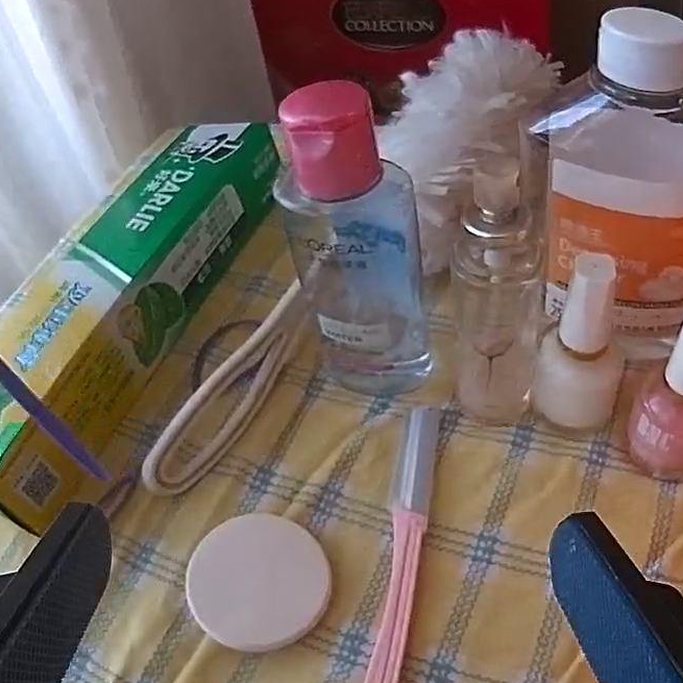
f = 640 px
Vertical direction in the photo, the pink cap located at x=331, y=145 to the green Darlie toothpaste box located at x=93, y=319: down.
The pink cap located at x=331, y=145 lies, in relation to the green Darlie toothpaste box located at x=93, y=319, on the right side of it in the image.
